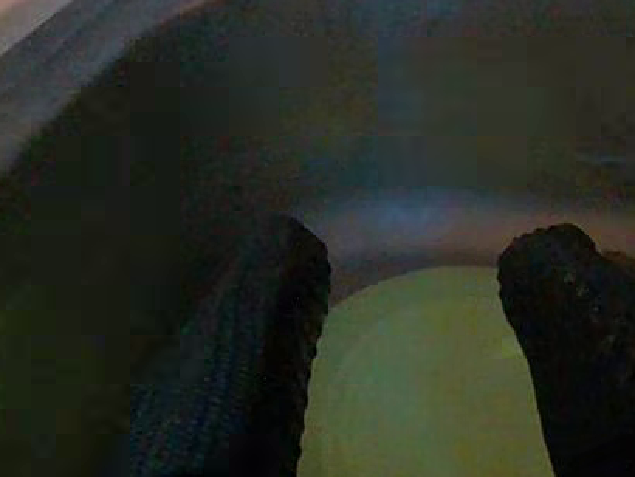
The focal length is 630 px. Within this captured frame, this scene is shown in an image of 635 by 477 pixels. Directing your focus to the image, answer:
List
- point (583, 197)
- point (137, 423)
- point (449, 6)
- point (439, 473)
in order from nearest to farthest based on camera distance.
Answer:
point (137, 423)
point (439, 473)
point (449, 6)
point (583, 197)

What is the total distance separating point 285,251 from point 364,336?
9.60 inches

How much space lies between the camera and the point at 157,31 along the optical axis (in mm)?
267

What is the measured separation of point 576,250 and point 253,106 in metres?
0.248

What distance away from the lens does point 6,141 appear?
0.644ft

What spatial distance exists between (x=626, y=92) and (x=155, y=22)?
0.247 meters

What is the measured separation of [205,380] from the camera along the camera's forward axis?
66mm

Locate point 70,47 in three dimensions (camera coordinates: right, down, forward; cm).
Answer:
(-9.6, -7.5, 24.6)

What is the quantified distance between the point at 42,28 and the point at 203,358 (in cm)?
23.8

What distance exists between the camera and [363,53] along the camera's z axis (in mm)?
323

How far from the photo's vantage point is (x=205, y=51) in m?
0.287

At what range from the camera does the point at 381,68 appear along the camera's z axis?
32.8 cm

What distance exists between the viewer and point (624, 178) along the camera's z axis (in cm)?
35.4

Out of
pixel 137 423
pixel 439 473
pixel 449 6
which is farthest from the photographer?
pixel 449 6

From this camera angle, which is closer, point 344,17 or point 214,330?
point 214,330

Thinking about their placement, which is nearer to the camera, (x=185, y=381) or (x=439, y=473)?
(x=185, y=381)

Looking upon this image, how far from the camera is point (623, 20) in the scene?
30.2 cm

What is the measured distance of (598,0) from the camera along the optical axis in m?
0.299

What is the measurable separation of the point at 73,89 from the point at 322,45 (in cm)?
13.7

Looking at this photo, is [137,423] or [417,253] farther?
[417,253]

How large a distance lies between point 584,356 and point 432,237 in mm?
303

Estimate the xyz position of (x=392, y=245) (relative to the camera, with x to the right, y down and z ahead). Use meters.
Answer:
(0.045, 0.004, 0.370)

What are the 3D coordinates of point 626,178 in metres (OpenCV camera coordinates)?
(0.185, -0.036, 0.354)
